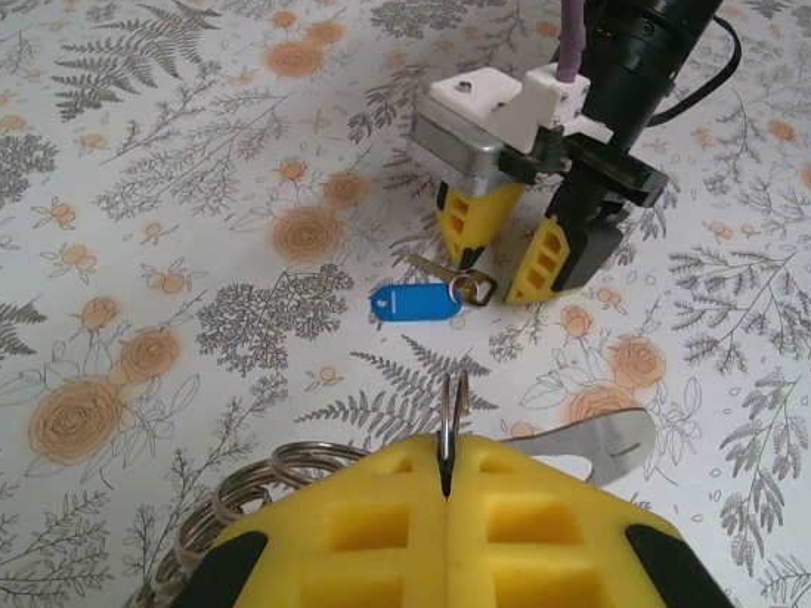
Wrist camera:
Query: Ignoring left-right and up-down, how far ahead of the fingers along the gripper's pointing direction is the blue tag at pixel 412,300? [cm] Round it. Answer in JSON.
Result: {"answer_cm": 20}
